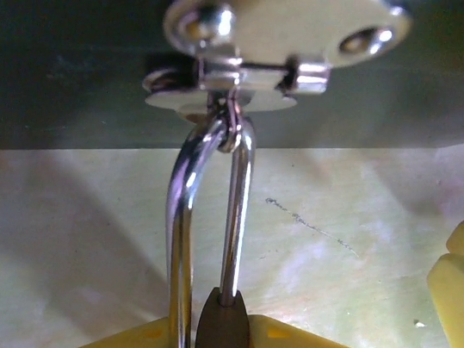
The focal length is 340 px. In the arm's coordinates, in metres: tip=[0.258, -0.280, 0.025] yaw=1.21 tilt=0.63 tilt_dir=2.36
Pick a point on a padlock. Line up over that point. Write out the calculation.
Padlock: at (220, 344)
Going straight down, the gripper lands at: (213, 312)
Error right in the picture ≈ -0.003 m
Error up in the picture ≈ -0.003 m
Picture right, in the arm's axes = (cos(yaw), sin(yaw)) = (cos(1.21), sin(1.21)) = (0.353, 0.936)
Picture up, in the arm's axes = (-sin(yaw), cos(yaw)) = (-0.936, 0.353)
Move = error right × picture right + error up × picture up = -0.003 × (0.353, 0.936) + (-0.003) × (-0.936, 0.353) = (0.002, -0.004) m
New position = tip + move = (0.258, -0.280) + (0.002, -0.004) = (0.260, -0.284) m
Length of the move = √(0.002² + (-0.004)²) = 0.004 m
Lined up before moving (within 0.02 m)? 0.004 < 0.02, so yes
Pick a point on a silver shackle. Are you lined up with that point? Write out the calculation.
Silver shackle: at (181, 233)
Going straight down, the gripper lands at: (213, 312)
Error right in the picture ≈ -0.016 m
Error up in the picture ≈ 0.023 m
Picture right, in the arm's axes = (cos(yaw), sin(yaw)) = (cos(1.21), sin(1.21)) = (0.353, 0.936)
Picture up, in the arm's axes = (-sin(yaw), cos(yaw)) = (-0.936, 0.353)
Move = error right × picture right + error up × picture up = -0.016 × (0.353, 0.936) + 0.023 × (-0.936, 0.353) = (-0.027, -0.007) m
New position = tip + move = (0.258, -0.280) + (-0.027, -0.007) = (0.231, -0.287) m
Length of the move = √((-0.027)² + (-0.007)²) = 0.028 m
Lined up (within 0.02 m)? 0.028 ≥ 0.02, so no
